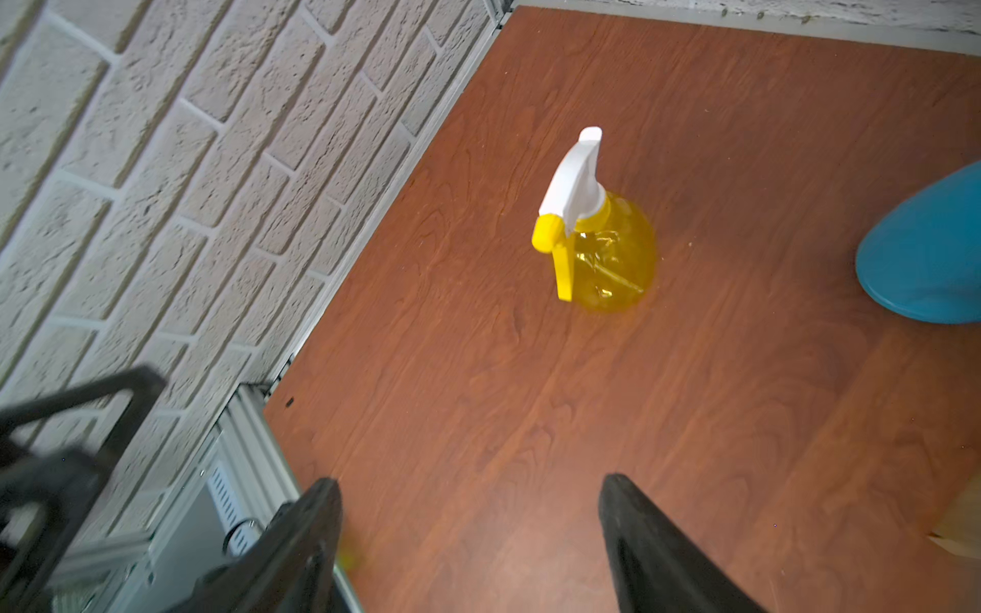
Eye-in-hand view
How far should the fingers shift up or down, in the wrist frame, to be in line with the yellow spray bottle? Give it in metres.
Up by 0.020 m.
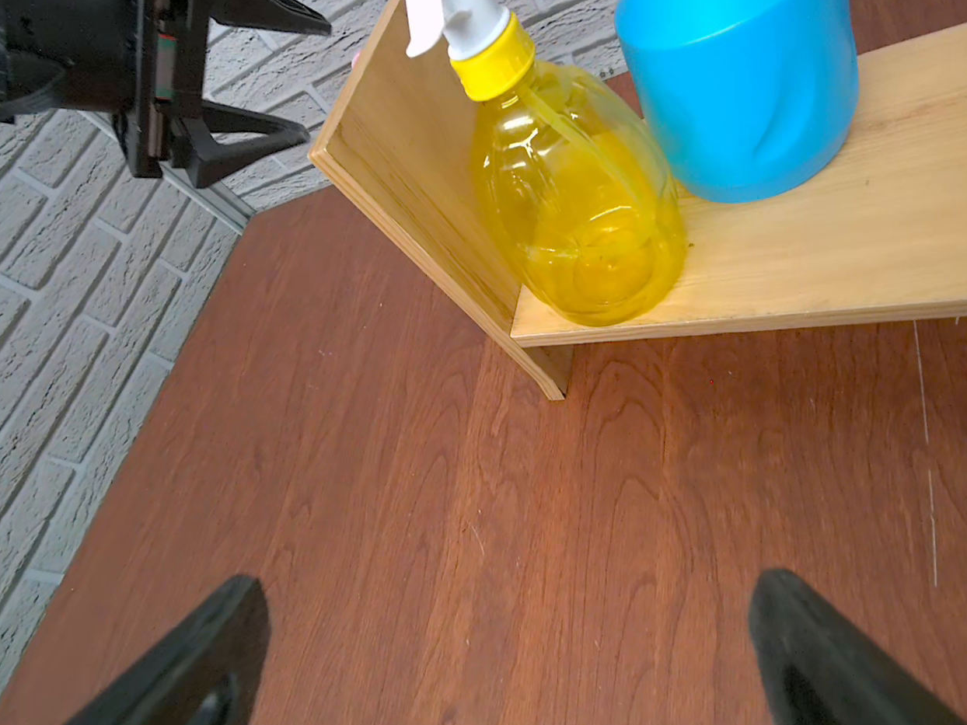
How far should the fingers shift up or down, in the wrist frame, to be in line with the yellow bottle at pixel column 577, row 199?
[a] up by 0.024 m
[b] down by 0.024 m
a
